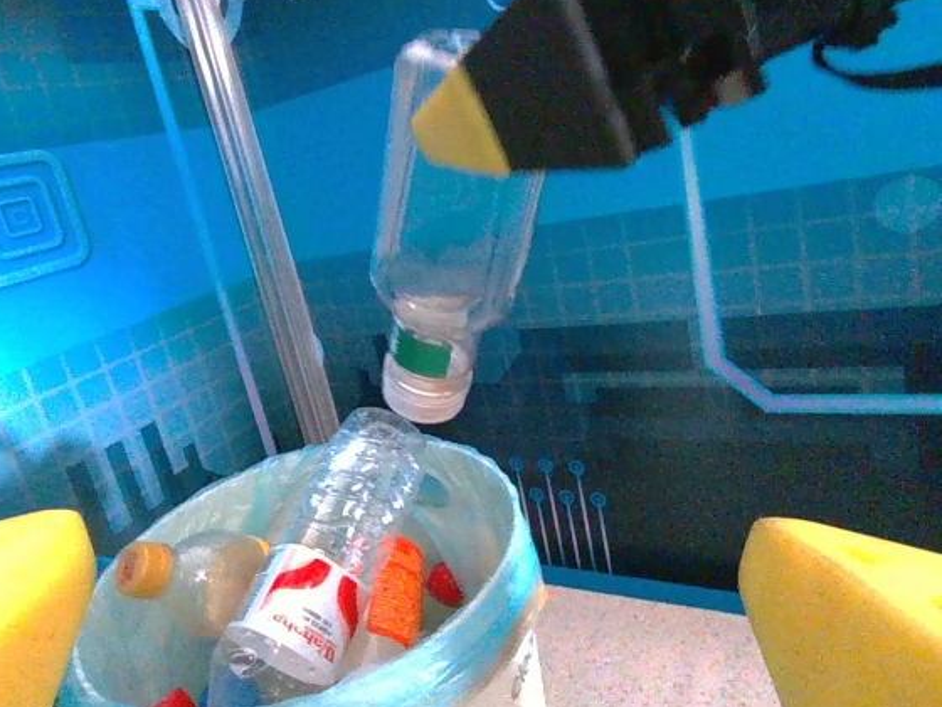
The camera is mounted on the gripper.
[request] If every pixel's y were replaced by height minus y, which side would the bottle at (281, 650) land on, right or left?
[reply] left
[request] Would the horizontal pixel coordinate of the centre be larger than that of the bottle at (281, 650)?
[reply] yes
